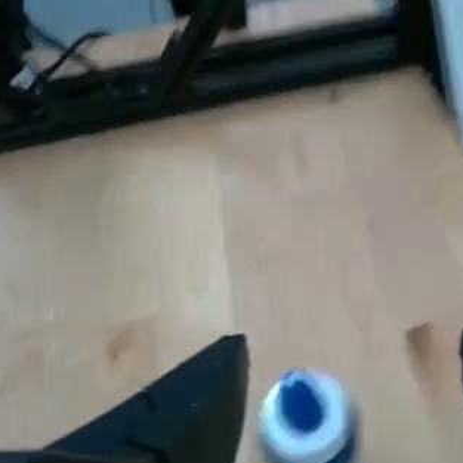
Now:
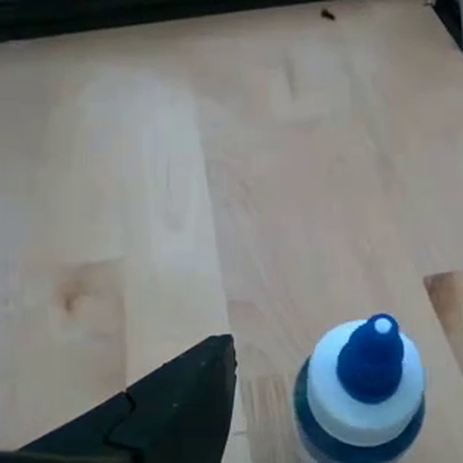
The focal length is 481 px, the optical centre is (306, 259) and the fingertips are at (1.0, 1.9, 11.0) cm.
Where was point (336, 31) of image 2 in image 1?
[343, 110]
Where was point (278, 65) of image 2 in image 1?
[289, 145]
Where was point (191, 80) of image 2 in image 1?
[215, 163]
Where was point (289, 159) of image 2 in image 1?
[294, 228]
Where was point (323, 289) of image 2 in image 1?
[318, 342]
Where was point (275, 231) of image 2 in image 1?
[280, 292]
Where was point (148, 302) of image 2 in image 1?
[176, 354]
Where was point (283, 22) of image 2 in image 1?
[298, 105]
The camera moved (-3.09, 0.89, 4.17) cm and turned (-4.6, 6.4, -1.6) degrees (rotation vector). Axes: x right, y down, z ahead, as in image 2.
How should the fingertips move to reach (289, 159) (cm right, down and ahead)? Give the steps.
Match in image 1: (294, 228)
Lens distortion: small
With the camera's turn undone = (294, 228) rotated by (4.6, -6.4, 1.6) degrees = (241, 187)
Parallax in x = 241 - 289 = -48 px
Pixels from centre = 241 - 306 = -65 px
Depth = (focal length * move right - pixels from centre * move ahead) / parallax = (481 * (-3.09) - (-65) * 4.17) / (-48) = (-1486.29 - (-271.05)) / (-48) = -1215.24 / (-48) = 25.3 cm
Right of the camera = (x - centre x) * depth / focal length = (289 - 306) * 25.3 / 481 = -0.9 cm
Down from the camera = (y - centre y) * depth / focal length = (159 - 259) * 25.3 / 481 = -5.3 cm
Offset = (right, down, depth) - fingertips = (-0.9, -5.3, 25.3) - (1.0, 1.9, 11.0) = (-1.9, -7.2, 14.3) cm
Is that point where the fingertips would close? no
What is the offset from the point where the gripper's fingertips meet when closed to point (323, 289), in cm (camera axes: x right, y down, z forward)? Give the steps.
Match in image 1: (318, 342)
Lens distortion: small
With the camera's turn undone = (318, 342) rotated by (4.6, -6.4, 1.6) degrees = (263, 302)
Parallax in x = 263 - 323 = -60 px
Pixels from centre = 263 - 306 = -43 px
Depth = (focal length * move right - pixels from centre * move ahead) / parallax = (481 * (-3.09) - (-43) * 4.17) / (-60) = (-1486.29 - (-179.31)) / (-60) = -1306.98 / (-60) = 21.8 cm
Right of the camera = (x - centre x) * depth / focal length = (323 - 306) * 21.8 / 481 = 0.8 cm
Down from the camera = (y - centre y) * depth / focal length = (289 - 259) * 21.8 / 481 = 1.4 cm
Offset = (right, down, depth) - fingertips = (0.8, 1.4, 21.8) - (1.0, 1.9, 11.0) = (-0.2, -0.5, 10.8) cm
Is that point where the fingertips would close? no
